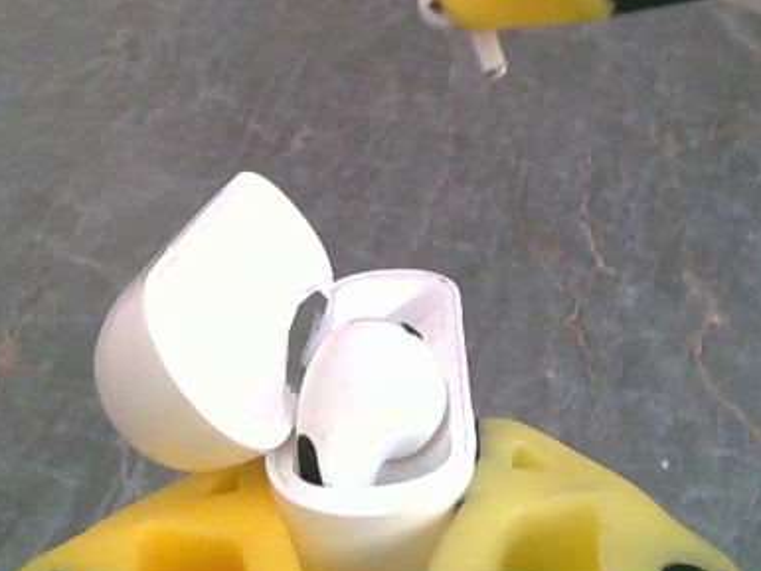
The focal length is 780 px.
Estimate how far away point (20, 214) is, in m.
0.42
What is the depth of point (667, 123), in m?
0.52
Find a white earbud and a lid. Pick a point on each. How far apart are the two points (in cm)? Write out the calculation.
White earbud: pixel (376, 390), depth ≈ 7.5 cm
Lid: pixel (196, 334), depth ≈ 7.5 cm
Difference across the image ≈ 1.8 cm
Depth difference = 7.5 − 7.5 = 0.0 cm
Total distance = √(difference across the image² + depth difference²) = √(1.8² + 0.0²) = 1.8 cm
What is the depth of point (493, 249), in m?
0.43
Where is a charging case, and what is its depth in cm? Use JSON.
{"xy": [196, 394], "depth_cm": 6.9}
